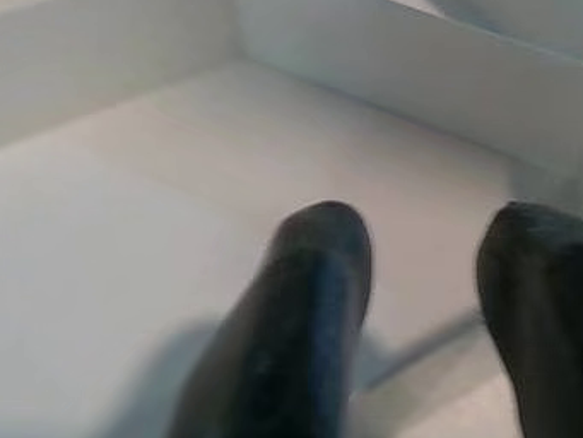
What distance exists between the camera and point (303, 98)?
18.7 cm

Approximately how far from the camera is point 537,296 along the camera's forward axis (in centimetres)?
7.3

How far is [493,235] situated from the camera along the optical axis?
91 mm

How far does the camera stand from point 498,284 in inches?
3.35

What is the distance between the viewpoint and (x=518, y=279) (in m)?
0.077

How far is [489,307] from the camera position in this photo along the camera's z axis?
0.295 ft

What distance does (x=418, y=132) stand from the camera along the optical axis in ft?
0.573
